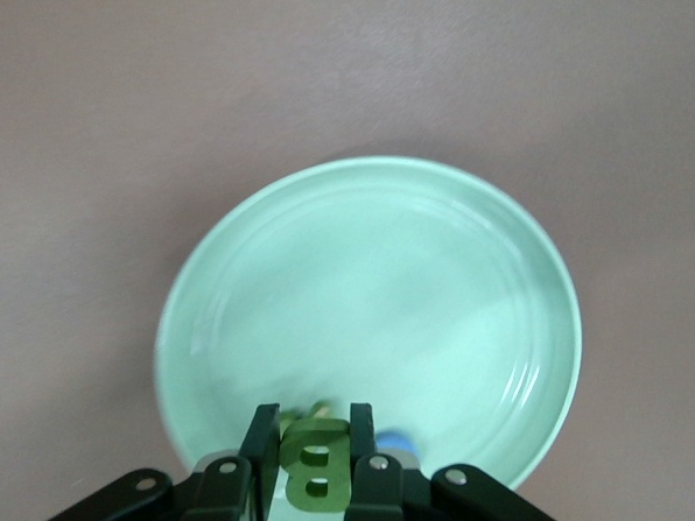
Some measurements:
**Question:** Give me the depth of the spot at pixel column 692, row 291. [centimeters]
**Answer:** 24.0 centimeters.

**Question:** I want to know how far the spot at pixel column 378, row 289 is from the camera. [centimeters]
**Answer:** It's 22.6 centimeters away.

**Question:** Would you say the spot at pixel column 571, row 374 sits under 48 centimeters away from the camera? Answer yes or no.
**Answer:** Yes

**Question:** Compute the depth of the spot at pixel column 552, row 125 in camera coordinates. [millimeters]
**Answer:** Roughly 214 millimeters from the viewpoint.

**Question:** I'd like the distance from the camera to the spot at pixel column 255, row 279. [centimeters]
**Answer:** 21.9 centimeters.

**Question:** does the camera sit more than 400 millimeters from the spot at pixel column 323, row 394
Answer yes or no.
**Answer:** No

